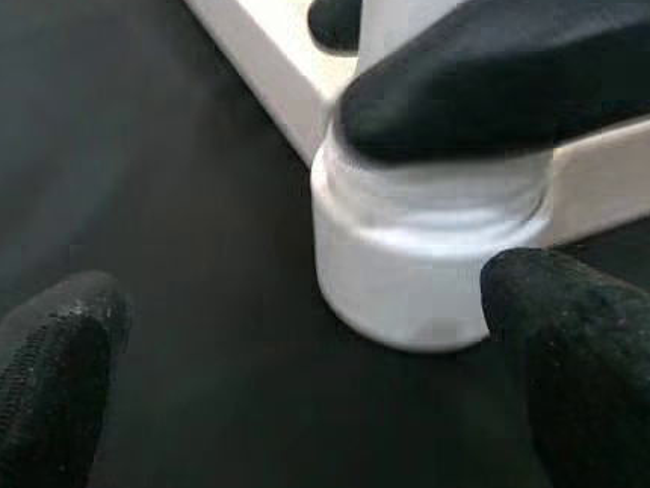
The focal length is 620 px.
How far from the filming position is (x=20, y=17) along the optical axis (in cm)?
29.9

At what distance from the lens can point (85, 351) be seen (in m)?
0.076

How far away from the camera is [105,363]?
82mm

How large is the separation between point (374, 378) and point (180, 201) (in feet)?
0.298

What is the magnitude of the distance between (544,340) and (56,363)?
0.060m

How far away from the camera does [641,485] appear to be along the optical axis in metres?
0.067

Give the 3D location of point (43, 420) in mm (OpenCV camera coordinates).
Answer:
(-30, 19, 64)

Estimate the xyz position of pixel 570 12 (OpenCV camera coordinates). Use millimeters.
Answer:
(34, -33, 89)

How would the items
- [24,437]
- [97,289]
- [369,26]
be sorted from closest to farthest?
[24,437], [97,289], [369,26]

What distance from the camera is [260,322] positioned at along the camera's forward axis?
17.2cm

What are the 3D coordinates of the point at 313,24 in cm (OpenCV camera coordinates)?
(-0.4, -6.2, 17.1)

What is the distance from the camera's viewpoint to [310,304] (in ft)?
0.582

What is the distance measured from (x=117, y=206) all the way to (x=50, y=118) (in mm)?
66

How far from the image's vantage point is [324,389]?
159mm

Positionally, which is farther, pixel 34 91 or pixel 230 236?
pixel 34 91

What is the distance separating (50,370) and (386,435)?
0.099 metres

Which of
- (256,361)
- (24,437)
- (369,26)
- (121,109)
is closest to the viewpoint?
(24,437)

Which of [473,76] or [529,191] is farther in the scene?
[529,191]

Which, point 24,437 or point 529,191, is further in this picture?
point 529,191

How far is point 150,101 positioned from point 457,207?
163 mm

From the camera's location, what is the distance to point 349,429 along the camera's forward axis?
15.0 cm

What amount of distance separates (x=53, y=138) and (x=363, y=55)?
0.502 feet

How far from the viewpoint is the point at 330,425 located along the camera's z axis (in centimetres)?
15.1
